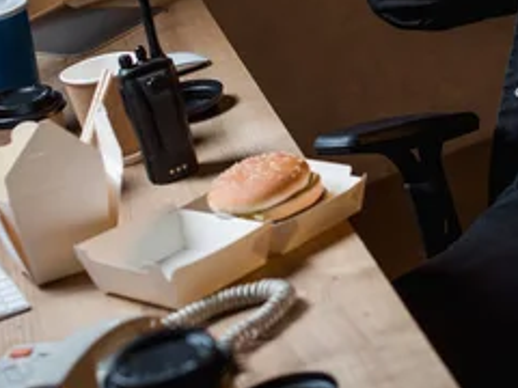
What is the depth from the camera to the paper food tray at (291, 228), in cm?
159.5
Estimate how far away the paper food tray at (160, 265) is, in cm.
152.9
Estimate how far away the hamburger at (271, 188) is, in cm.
158.5
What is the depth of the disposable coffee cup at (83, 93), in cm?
200.2
